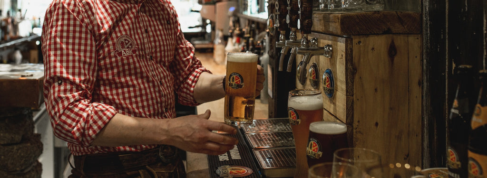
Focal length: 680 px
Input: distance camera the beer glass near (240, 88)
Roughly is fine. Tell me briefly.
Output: Seen from the camera, the beer glass near (240, 88) lies at a depth of 6 feet.
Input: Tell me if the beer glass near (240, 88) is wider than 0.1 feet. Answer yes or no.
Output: yes
